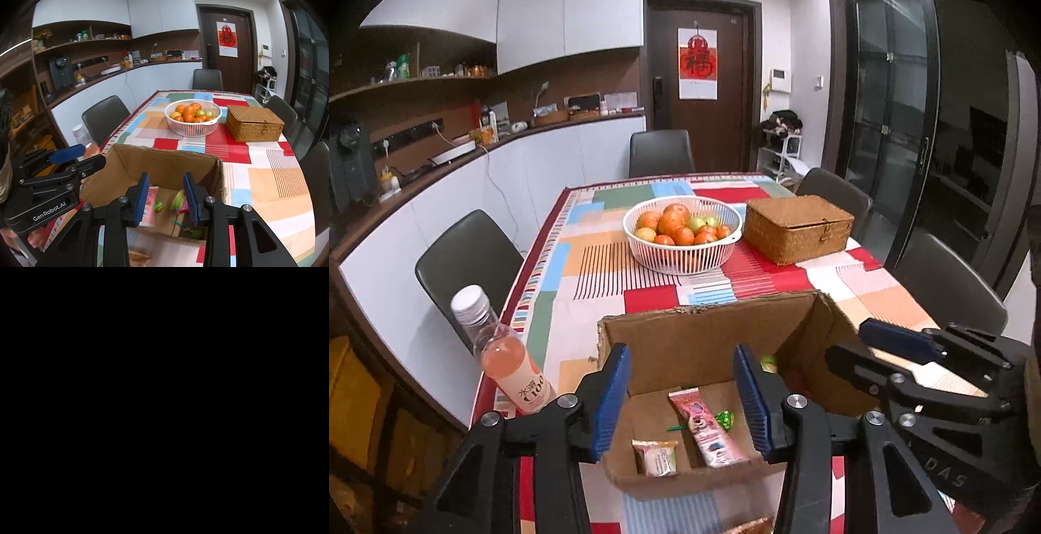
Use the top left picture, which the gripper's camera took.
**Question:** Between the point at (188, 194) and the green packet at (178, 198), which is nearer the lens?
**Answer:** Closer: the point at (188, 194)

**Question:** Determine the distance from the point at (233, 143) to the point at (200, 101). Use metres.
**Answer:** Best guess: 0.300 m.

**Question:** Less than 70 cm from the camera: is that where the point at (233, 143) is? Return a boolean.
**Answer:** true

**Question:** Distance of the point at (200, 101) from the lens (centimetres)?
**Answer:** I'd say 63.5 cm.

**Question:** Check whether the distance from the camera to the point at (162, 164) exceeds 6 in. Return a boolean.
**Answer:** true

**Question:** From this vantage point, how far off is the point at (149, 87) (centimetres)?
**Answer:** It's about 196.5 cm away.

